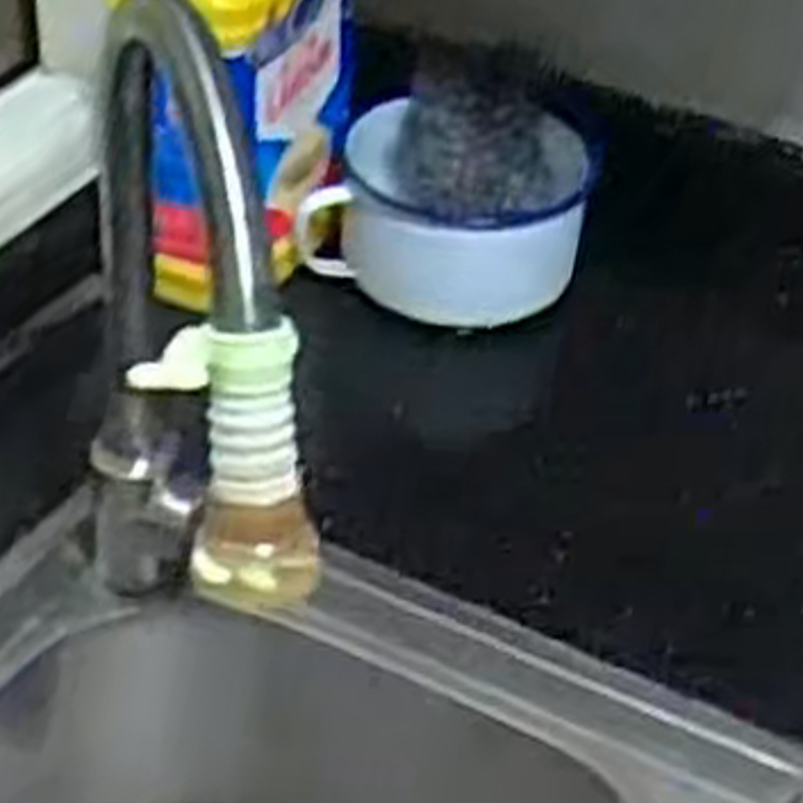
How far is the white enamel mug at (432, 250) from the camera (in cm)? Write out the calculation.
Edge pixels: (298, 213), (585, 213)
Real span: about 17.9 cm
Span in pixels = 585 - 298 = 287 px
Focal length: about 1790 px
Distance = focal length * real span / span in pixels = 1790 * 17.9 / 287 = 111.6 cm
